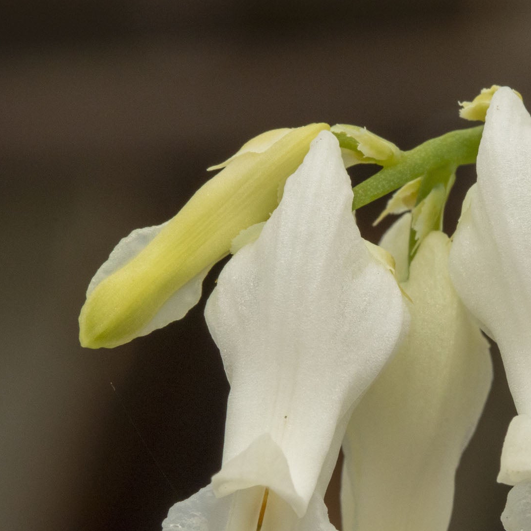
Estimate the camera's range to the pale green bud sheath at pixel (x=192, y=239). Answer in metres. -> approx. 0.060 m
